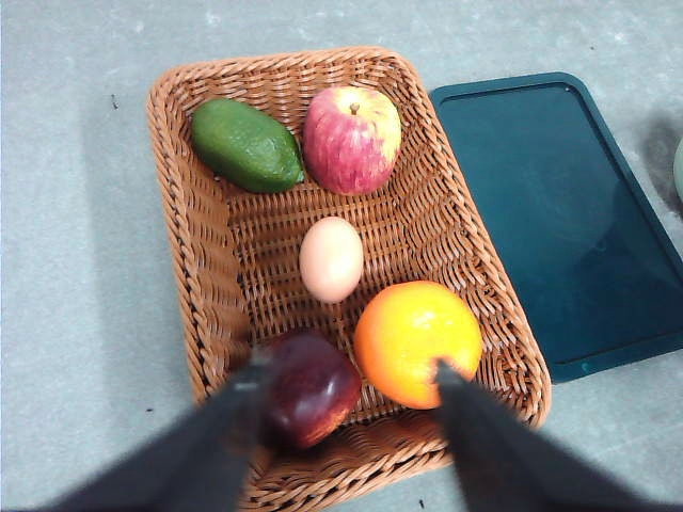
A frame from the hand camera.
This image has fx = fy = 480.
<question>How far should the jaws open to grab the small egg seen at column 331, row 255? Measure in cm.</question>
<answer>4.3 cm</answer>
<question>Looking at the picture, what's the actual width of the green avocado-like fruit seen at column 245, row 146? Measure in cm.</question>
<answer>5.4 cm</answer>
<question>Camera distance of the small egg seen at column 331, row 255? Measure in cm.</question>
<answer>31.4 cm</answer>
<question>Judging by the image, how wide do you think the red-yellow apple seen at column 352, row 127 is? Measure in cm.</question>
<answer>6.7 cm</answer>
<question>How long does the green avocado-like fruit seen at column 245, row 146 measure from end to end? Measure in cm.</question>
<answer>8.5 cm</answer>
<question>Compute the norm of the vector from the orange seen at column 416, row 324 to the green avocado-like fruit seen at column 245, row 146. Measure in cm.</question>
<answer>16.5 cm</answer>
